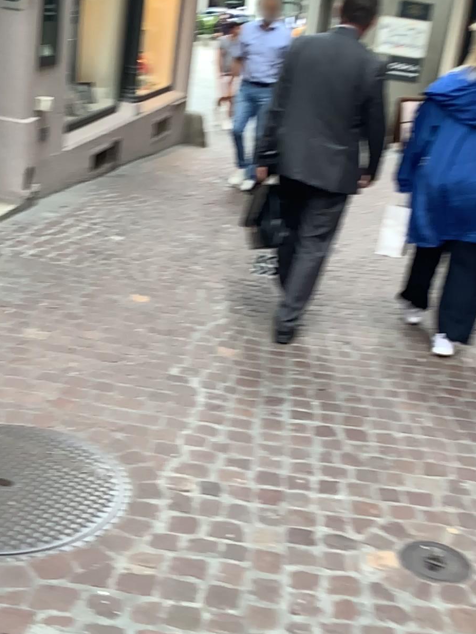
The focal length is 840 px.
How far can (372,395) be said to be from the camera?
3538 millimetres

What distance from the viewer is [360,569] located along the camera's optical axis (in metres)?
2.33

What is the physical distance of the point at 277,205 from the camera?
3.91 metres

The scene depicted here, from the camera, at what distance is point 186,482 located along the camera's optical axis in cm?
266

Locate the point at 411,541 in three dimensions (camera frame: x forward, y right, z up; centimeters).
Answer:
(249, 51, -66)

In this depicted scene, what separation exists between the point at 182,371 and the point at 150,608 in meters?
1.53

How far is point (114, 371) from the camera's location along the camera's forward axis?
3.40m

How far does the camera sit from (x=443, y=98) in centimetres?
382

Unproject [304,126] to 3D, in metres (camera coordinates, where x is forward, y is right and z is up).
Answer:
(3.78, 0.30, 0.87)

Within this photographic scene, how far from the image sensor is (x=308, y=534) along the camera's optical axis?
8.09 ft

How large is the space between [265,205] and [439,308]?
103cm

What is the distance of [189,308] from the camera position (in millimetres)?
4310

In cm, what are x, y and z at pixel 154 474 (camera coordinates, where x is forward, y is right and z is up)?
(268, -26, -50)

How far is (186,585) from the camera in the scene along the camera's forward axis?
7.11ft
